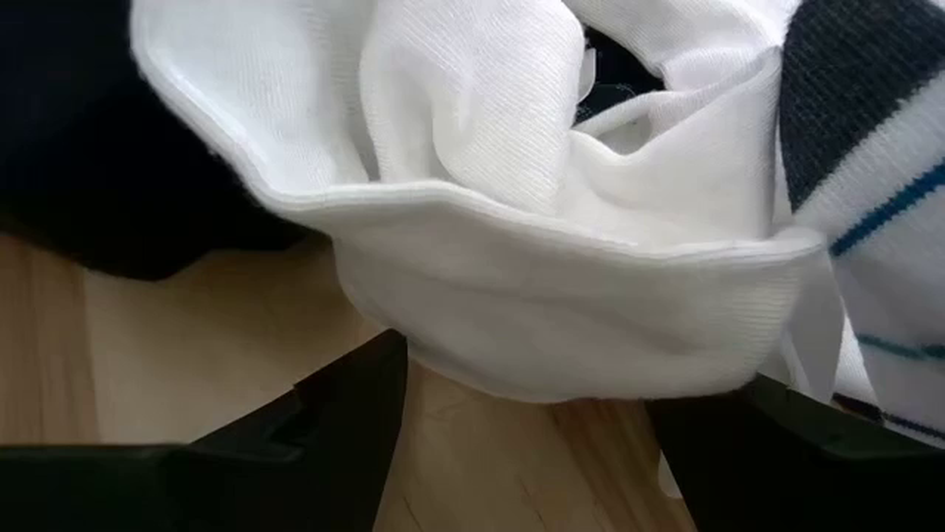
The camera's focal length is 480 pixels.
<question>Moving right, would the black garment at pixel (120, 194) be retreating from the gripper?</question>
<answer>nope</answer>
<question>Locate the black garment at pixel (120, 194) first; is the white garment at pixel (576, 266) on its left or right side in the image?</question>
<answer>right</answer>
<question>gripper needs to close in on the black garment at pixel (120, 194) — up or down in the frame?</question>
<answer>up</answer>
